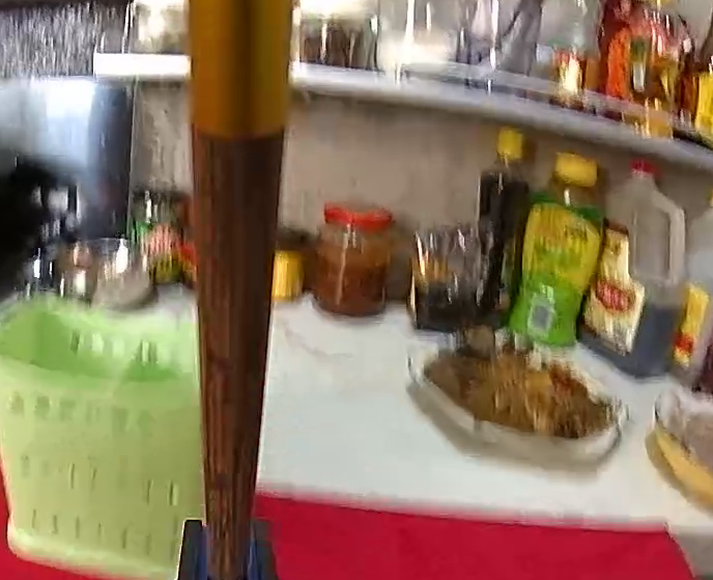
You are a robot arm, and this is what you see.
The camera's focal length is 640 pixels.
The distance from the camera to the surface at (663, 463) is 22.7in.
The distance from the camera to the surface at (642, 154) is 30.5in.
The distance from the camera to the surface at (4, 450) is 12.2in.
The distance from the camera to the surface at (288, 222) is 32.8in.
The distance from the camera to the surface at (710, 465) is 19.9in.
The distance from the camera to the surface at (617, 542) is 17.2in.
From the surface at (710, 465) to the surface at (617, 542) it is 5.7in.
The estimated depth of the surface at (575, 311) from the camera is 31.7in.
